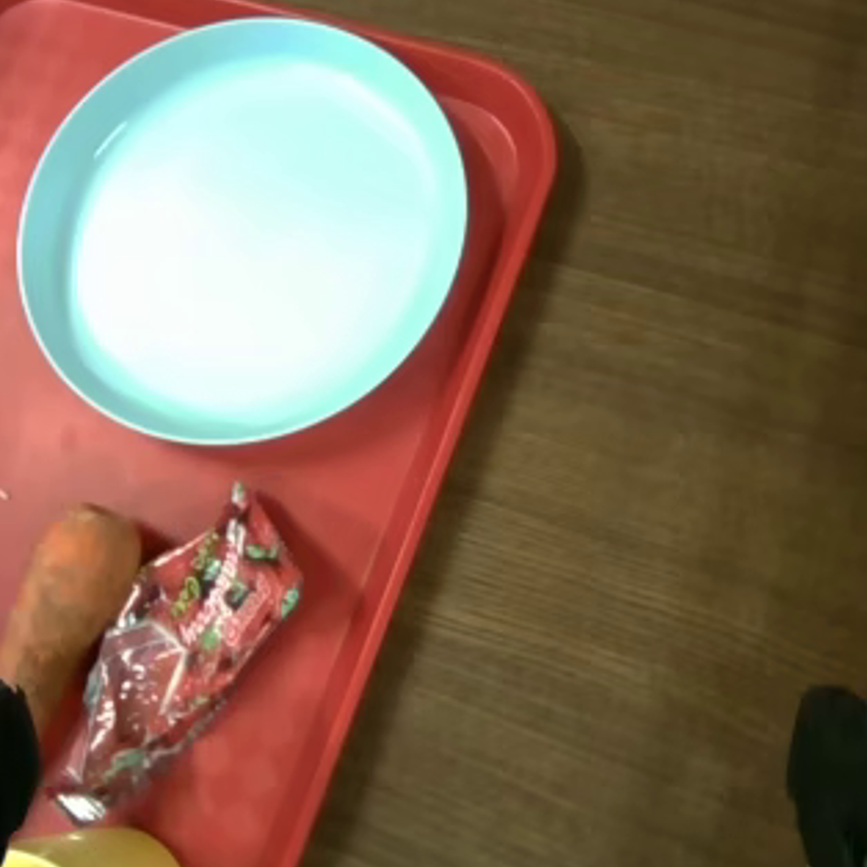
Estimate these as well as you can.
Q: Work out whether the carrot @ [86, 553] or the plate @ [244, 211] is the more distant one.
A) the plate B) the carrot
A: A
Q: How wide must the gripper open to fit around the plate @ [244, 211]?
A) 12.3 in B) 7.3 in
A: B
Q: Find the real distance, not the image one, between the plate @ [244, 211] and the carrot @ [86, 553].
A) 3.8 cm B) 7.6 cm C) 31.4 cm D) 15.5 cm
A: D
